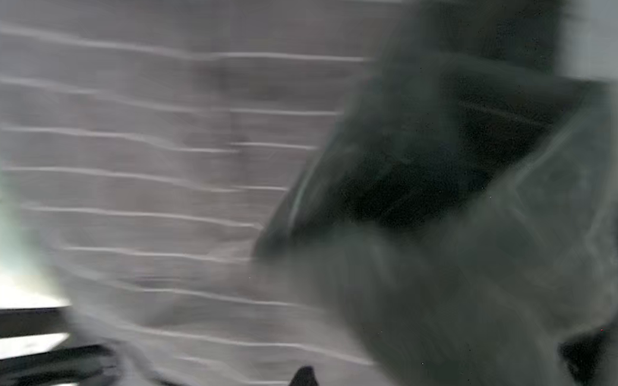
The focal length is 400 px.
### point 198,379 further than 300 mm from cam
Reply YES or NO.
NO.

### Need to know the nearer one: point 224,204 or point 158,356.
Point 224,204.

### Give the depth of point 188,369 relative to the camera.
154 mm.

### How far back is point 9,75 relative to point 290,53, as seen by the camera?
26 mm.

